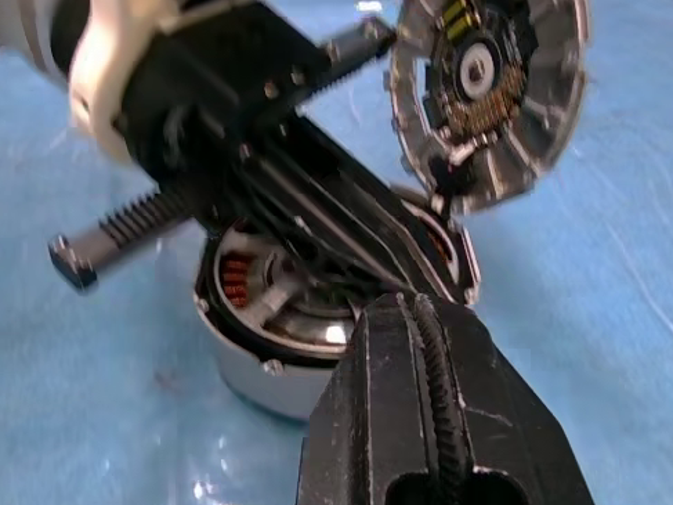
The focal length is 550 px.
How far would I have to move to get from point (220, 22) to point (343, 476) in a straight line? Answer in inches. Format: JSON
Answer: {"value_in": 4.7}
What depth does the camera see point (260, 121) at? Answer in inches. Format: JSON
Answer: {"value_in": 5.4}
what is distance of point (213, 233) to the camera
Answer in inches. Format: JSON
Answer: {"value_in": 6.6}
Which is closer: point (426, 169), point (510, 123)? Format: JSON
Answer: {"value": "point (510, 123)"}
